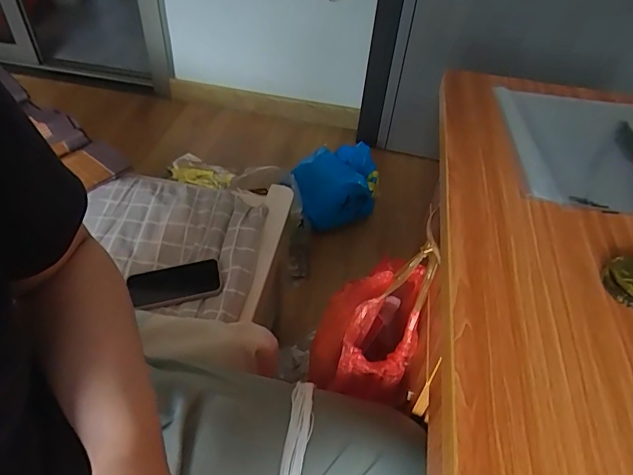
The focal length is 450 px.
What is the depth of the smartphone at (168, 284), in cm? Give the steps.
Edges: (129, 294), (219, 275)
Real span across the line of sight ≈ 14.6 cm
Span in the image = √((219 − 129)² + (294 − 275)²) = 92 px
Distance = focal length × real span / span in the image = 450 × 14.6 / 92 = 71.4 cm
